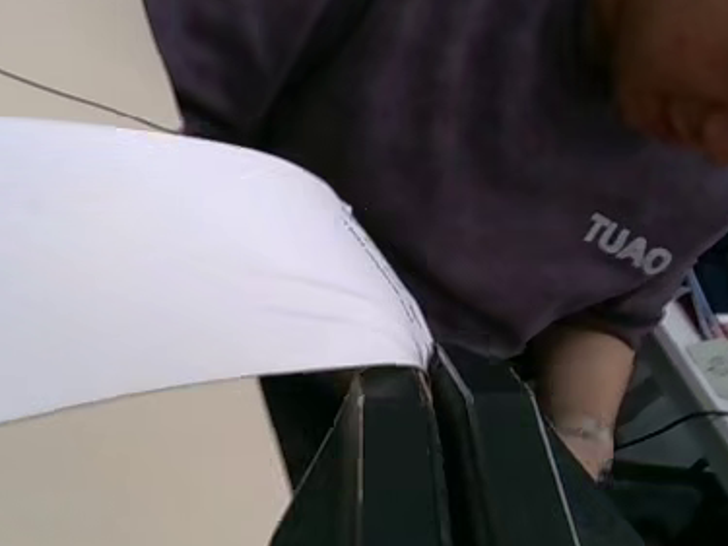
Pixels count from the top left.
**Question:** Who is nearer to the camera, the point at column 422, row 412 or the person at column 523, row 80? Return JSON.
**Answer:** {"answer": "point at column 422, row 412"}

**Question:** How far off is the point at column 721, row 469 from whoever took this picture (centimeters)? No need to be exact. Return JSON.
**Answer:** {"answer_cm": 92}

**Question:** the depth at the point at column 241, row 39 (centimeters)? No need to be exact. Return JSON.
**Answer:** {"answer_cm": 51}

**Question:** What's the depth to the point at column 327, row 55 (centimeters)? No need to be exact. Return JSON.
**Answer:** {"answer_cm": 53}

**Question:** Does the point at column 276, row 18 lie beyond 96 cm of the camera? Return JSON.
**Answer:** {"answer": false}

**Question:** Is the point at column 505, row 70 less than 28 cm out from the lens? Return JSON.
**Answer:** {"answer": false}

